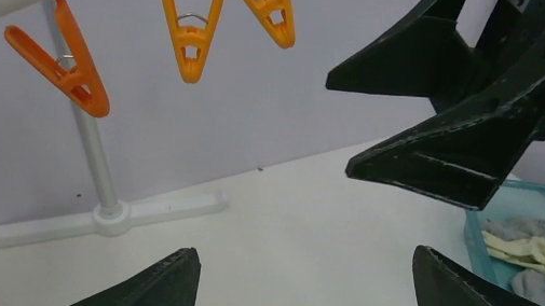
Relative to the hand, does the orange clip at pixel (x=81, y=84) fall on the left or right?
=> left
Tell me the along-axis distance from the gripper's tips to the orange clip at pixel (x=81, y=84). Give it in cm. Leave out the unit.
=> 10.9
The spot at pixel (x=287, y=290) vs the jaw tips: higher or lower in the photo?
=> lower
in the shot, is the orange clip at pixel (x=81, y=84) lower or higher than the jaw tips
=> higher
